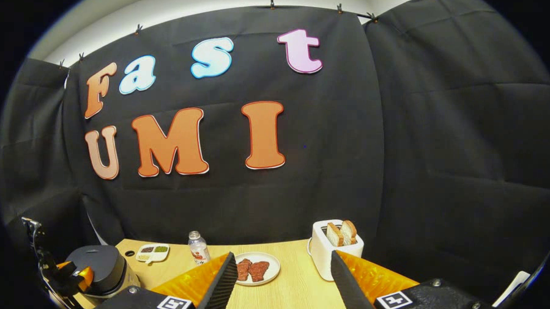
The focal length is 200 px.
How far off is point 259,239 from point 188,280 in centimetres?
82.6

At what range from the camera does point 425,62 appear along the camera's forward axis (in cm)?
51.7

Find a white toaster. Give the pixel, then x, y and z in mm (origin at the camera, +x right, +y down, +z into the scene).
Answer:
[334, 243], at (168, 285, 479)

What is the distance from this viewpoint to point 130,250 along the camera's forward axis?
0.654 m

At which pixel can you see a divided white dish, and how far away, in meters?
[152, 253], 0.644 meters

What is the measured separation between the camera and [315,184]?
0.818 meters

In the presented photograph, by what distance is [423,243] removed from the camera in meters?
0.542

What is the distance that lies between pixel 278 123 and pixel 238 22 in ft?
2.038

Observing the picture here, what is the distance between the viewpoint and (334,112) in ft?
2.605

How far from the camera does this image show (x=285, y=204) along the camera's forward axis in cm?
81.8

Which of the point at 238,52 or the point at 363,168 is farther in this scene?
the point at 363,168

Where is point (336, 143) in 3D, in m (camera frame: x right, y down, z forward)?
(0.264, -0.055, 0.807)

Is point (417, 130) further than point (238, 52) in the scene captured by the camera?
No

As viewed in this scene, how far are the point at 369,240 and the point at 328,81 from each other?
0.938 m

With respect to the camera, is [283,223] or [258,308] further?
[283,223]

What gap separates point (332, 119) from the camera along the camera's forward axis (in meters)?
0.797

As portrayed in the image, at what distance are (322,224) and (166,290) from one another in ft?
2.005

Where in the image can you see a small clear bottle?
[199, 247]

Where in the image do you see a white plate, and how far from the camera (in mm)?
(254, 269), 572 mm

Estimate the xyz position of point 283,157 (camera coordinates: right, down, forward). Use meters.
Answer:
(0.035, 0.015, 0.798)

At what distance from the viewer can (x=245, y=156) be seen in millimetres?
787
